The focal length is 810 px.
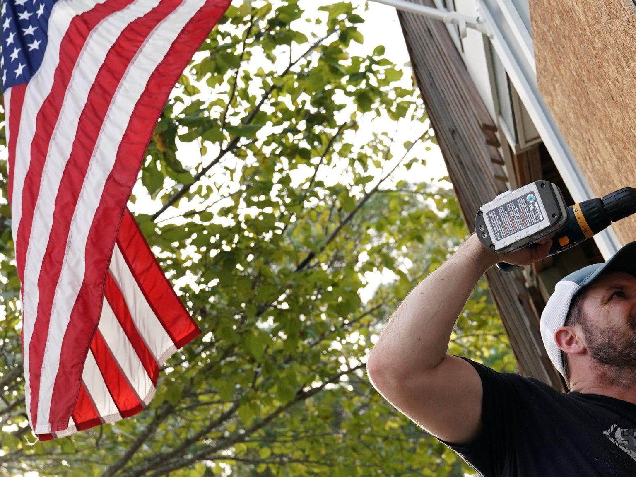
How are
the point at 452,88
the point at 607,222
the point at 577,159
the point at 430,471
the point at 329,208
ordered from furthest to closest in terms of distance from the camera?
1. the point at 430,471
2. the point at 329,208
3. the point at 452,88
4. the point at 577,159
5. the point at 607,222

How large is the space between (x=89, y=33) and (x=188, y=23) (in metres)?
0.46

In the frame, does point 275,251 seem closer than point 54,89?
No

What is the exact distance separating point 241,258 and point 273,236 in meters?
0.40

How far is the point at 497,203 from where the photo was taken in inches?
81.6

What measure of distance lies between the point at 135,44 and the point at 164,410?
4.29 metres

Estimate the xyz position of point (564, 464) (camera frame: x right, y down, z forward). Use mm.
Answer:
(576, 528, 1876)

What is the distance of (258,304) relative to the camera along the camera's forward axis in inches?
267

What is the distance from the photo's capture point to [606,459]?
1855mm

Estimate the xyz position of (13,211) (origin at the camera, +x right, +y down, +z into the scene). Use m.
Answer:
(-1.28, -0.11, 3.49)

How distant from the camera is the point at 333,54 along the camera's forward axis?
252 inches

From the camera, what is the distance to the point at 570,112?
2.84 m

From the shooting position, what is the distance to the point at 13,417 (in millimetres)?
7227

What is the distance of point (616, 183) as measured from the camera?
2.59 meters

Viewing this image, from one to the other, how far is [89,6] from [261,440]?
5.31 metres

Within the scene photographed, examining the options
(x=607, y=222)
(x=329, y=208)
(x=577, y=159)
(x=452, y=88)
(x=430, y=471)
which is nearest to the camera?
(x=607, y=222)

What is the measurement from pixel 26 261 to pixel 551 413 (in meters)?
2.33

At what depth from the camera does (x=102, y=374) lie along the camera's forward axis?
12.8ft

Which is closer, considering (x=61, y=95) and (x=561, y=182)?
(x=61, y=95)

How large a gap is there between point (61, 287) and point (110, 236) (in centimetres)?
31

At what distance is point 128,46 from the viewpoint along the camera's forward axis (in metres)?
3.37

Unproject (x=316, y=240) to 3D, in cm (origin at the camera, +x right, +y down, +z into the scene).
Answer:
(-1, 2, 815)

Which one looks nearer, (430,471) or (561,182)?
(561,182)
